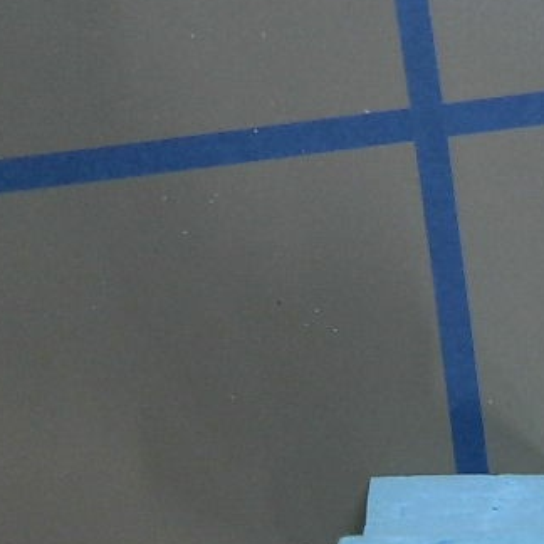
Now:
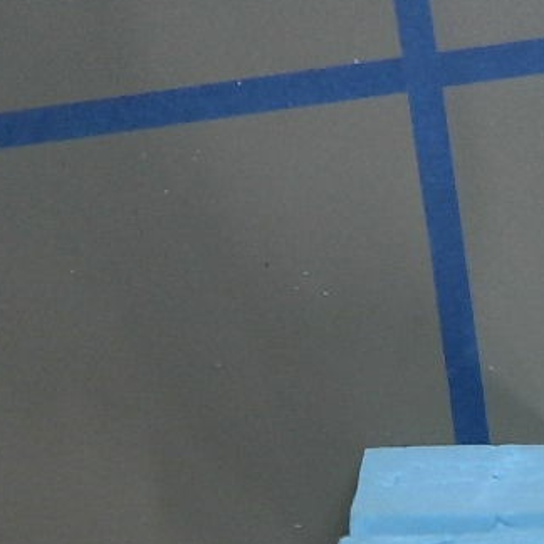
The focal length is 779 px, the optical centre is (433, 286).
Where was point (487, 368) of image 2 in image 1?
[487, 402]
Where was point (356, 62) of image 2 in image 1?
[366, 112]
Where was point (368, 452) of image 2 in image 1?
[374, 481]
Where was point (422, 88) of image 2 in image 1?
[428, 137]
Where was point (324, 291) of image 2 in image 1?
[334, 327]
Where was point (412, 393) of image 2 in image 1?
[415, 425]
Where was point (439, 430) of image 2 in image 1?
[440, 460]
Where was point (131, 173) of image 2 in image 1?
[152, 214]
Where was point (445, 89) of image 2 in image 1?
[450, 139]
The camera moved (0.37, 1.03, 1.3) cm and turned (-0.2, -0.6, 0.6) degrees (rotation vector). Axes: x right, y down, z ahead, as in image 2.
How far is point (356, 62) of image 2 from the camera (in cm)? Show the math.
Match in image 1: (366, 112)
Lens distortion: small
Without the rotation = (366, 112) rotated by (0.2, 0.6, -0.6) degrees = (372, 110)
Shift in y = 110 - 62 = 48 px
Pixels from centre = 110 - 286 = -176 px
Depth = (focal length * move down - pixels from centre * move ahead) / shift = (779 * 1.03 - (-176) * 1.3) / 48 = (802.37 - (-228.8)) / 48 = 1031.17 / 48 = 21.5 cm
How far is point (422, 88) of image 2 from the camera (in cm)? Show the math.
Match in image 1: (428, 137)
Lens distortion: small
Without the rotation = (428, 137) rotated by (0.2, 0.6, -0.6) degrees = (435, 134)
Shift in y = 134 - 88 = 46 px
Pixels from centre = 134 - 286 = -152 px
Depth = (focal length * move down - pixels from centre * move ahead) / shift = (779 * 1.03 - (-152) * 1.3) / 46 = (802.37 - (-197.6)) / 46 = 999.97 / 46 = 21.7 cm
